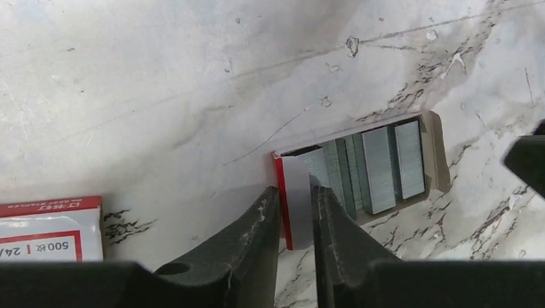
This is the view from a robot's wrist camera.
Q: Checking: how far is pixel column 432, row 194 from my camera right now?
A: Measured from the camera, pixel column 432, row 194 is 0.181 meters away.
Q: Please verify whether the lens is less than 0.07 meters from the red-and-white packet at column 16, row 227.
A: No
